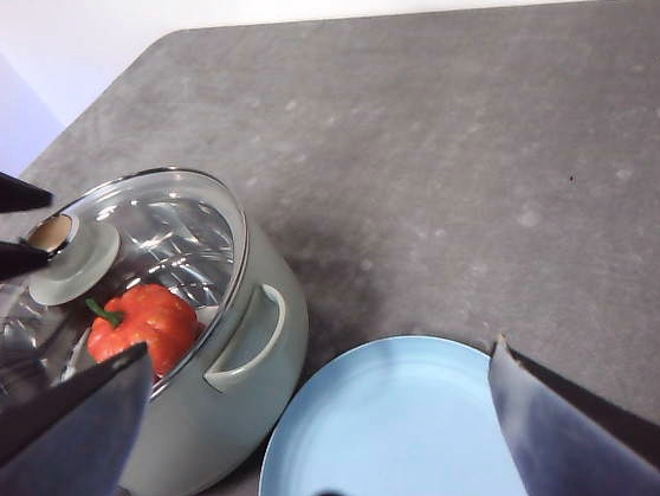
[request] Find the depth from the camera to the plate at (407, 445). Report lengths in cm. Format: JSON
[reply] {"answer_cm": 37.8}
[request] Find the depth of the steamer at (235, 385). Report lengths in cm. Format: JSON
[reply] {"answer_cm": 33.1}
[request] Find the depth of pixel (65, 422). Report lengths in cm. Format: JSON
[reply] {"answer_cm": 9.0}
